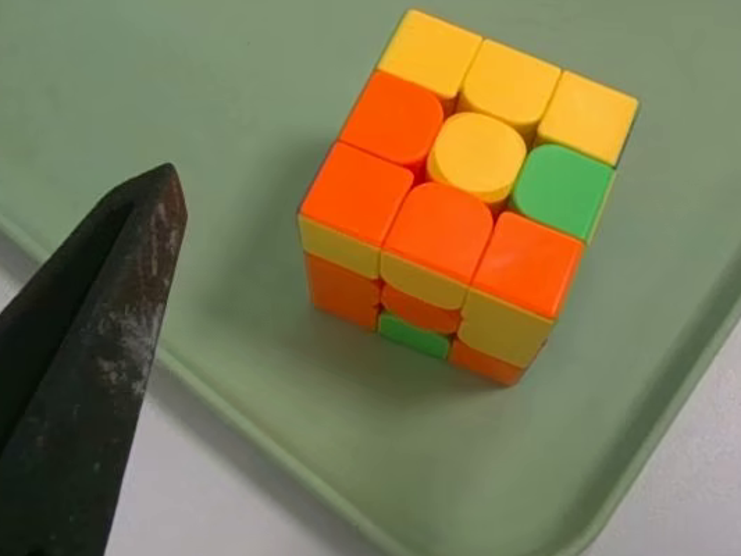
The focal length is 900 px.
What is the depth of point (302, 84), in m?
0.250
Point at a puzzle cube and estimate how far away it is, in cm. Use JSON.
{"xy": [451, 213], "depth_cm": 17.7}
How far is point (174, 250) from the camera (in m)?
0.119
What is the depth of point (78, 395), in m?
0.086
